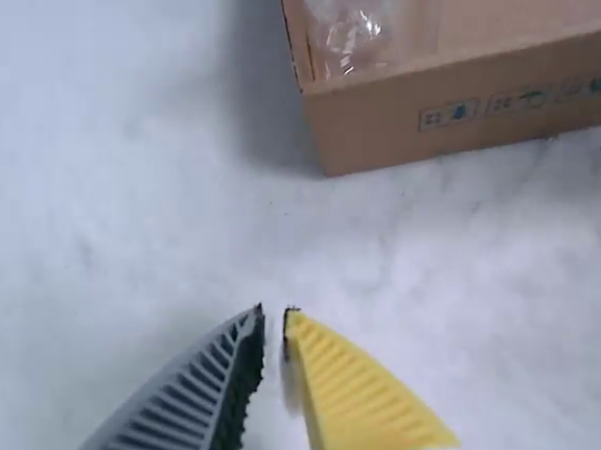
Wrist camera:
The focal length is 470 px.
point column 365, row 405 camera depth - 3.7 in.
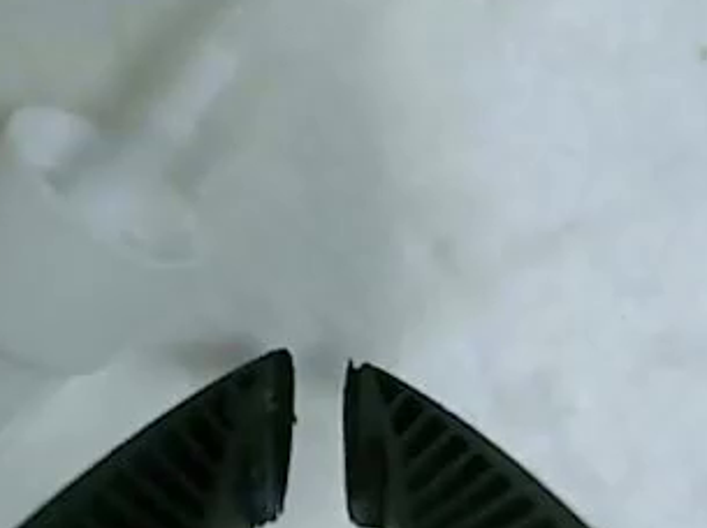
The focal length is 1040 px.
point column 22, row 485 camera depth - 5.6 in.
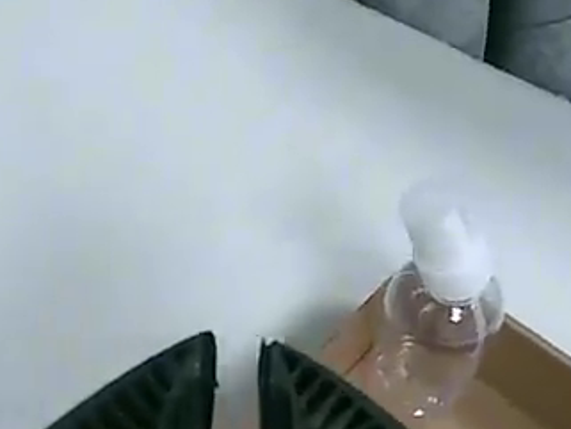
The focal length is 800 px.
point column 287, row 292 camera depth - 15.5 in.
